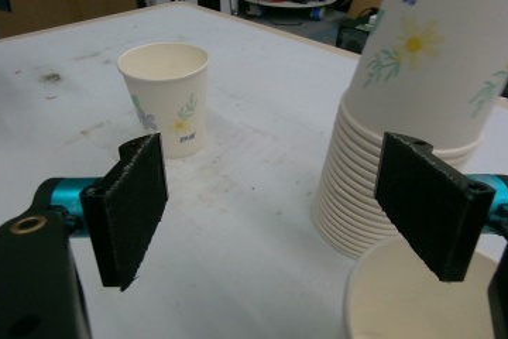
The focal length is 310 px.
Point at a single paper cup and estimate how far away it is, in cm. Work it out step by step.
Location: (167, 96)
Opposite edges: (131, 100), (206, 100)
Apparent size = 206 - 131 = 75 px
True size ~ 6.0 cm
Distance = focal length * true size / apparent size = 310 * 6.0 / 75 = 24.8 cm
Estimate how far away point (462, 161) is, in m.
0.148
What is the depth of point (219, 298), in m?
0.181
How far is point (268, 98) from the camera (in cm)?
35.9
